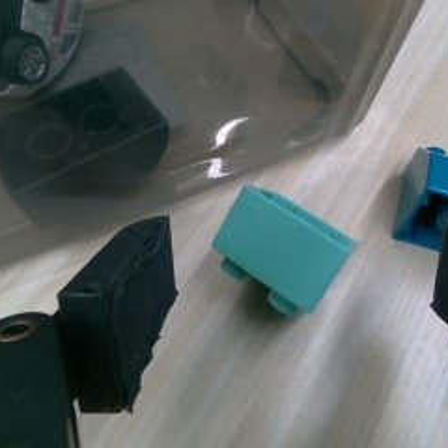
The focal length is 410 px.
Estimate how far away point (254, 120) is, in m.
0.159
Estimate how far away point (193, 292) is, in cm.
12.8
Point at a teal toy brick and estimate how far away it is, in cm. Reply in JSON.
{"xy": [280, 247], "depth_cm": 10.5}
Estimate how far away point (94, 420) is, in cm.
10.7
